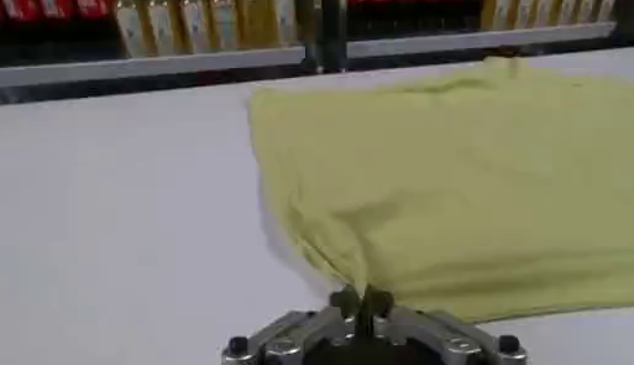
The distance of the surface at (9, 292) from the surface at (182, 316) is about 4.4 inches.
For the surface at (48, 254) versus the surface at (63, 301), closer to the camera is the surface at (63, 301).
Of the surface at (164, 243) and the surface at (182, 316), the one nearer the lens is the surface at (182, 316).
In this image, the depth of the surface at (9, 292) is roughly 10.0 inches.
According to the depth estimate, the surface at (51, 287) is 10.1 inches from the camera.
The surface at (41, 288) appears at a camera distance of 10.1 inches.
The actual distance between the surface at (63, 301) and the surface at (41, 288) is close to 0.9 inches.
